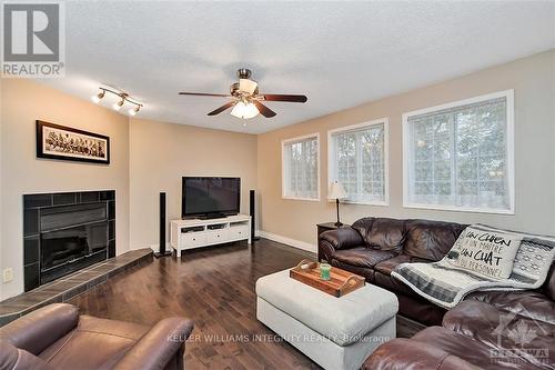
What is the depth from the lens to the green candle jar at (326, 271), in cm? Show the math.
Opposite edges: (325, 263), (325, 280)
Real size across the line of sight ≈ 14.4 cm
Size in pixels = 280 - 263 = 17 px
Focal length ≈ 250 px
Depth = focal length × real size / size in pixels = 250 × 14.4 / 17 = 211.8 cm
